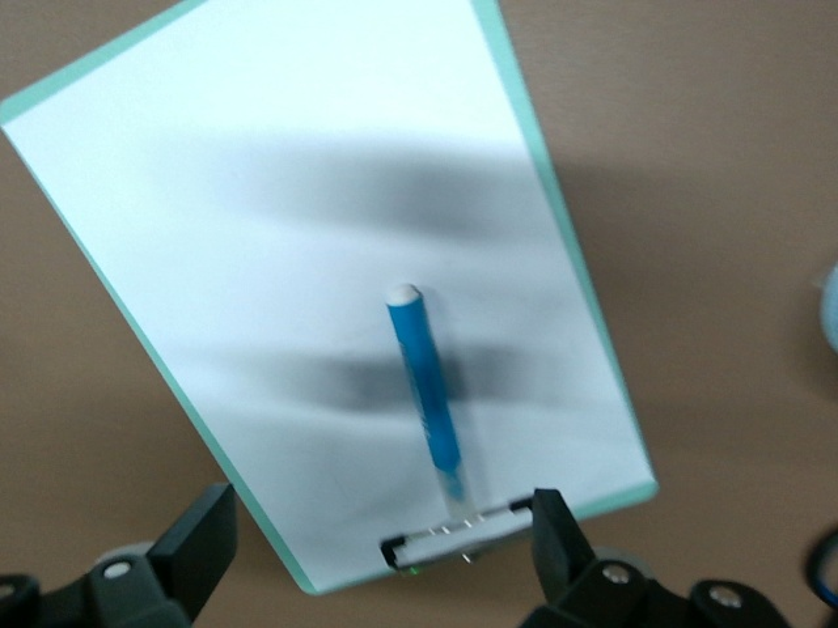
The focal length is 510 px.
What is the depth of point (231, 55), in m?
0.215
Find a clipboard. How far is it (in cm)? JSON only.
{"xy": [254, 164], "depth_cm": 22.9}
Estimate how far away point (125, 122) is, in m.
0.226
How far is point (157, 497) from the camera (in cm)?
29.8
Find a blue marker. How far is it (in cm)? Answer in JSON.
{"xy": [406, 304], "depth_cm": 23.5}
